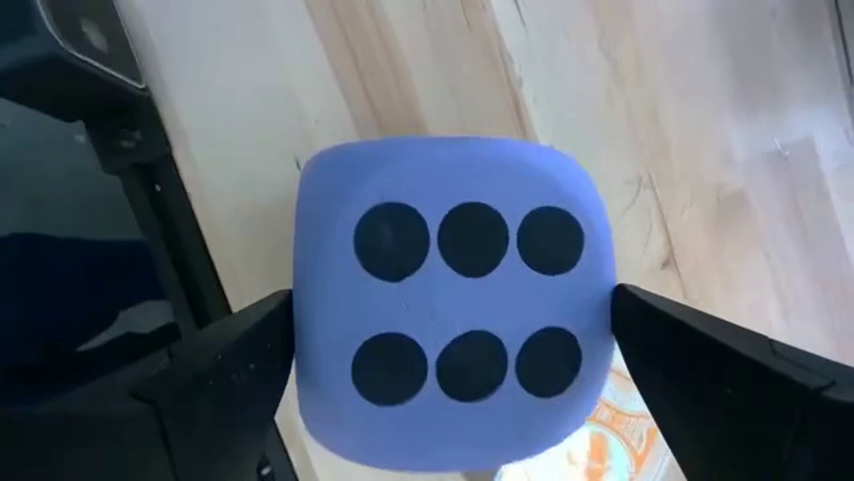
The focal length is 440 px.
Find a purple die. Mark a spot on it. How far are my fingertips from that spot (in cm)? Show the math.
Where the fingertips would meet: at (466, 313), depth ≈ 10.9 cm
Purple die: at (454, 294), depth ≈ 9.9 cm
Forward = object depth - fingertip depth = 9.9 - 10.9 = -1.0 cm
Right of the fingertips ≈ -0.4 cm
Down from the fingertips ≈ -0.6 cm
Total distance = sqrt(forward^2 + right^2 + down^2) = sqrt((-1.0)^2 + (-0.4)^2 + (-0.6)^2) = 1.2 cm
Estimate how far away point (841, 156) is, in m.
0.209
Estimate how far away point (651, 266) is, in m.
0.195
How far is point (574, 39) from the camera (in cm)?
18.9
